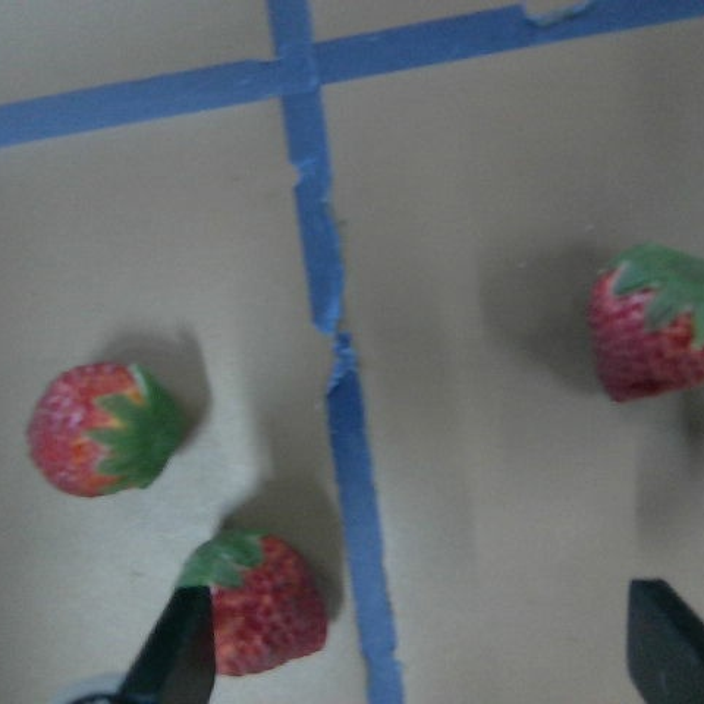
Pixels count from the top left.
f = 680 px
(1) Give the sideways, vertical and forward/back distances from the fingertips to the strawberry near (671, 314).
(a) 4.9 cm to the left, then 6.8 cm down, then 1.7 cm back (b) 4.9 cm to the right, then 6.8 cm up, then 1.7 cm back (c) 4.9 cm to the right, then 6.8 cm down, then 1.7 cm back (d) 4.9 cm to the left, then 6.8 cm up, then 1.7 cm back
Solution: (b) 4.9 cm to the right, then 6.8 cm up, then 1.7 cm back
